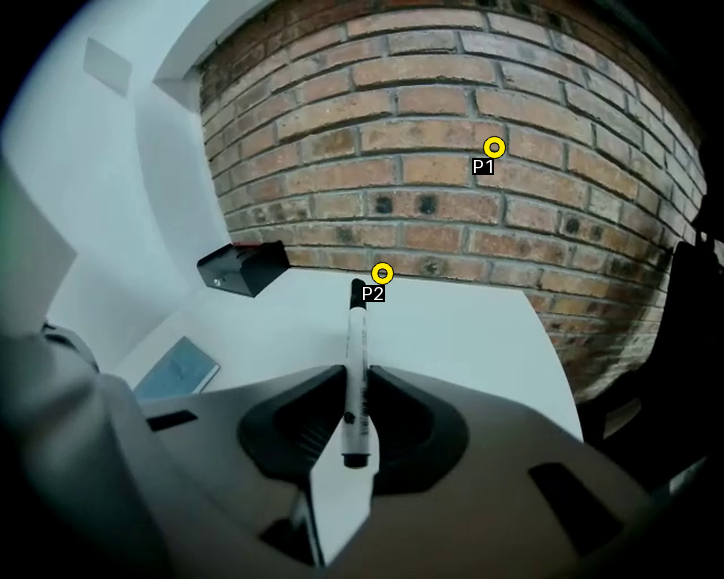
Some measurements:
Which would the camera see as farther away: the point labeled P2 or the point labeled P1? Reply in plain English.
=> That would be the point labeled P2.
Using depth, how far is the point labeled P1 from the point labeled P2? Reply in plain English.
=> Just about 312 mm.
